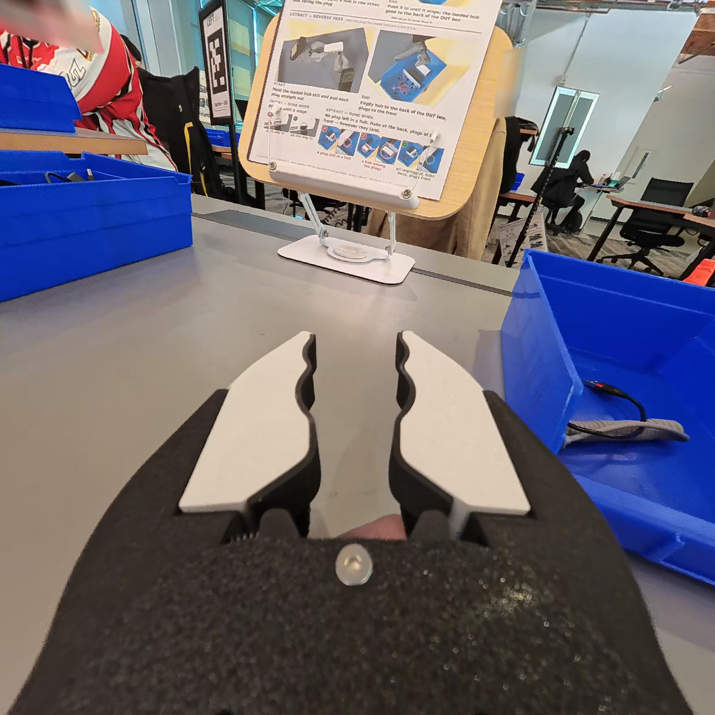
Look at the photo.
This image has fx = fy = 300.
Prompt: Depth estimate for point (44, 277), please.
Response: 32.3 centimetres.

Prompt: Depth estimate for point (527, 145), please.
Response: 458.2 centimetres.

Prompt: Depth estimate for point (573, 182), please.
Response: 452.0 centimetres.

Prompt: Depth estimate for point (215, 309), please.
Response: 34.6 centimetres.

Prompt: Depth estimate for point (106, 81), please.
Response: 91.2 centimetres.

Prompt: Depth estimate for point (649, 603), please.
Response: 16.1 centimetres.

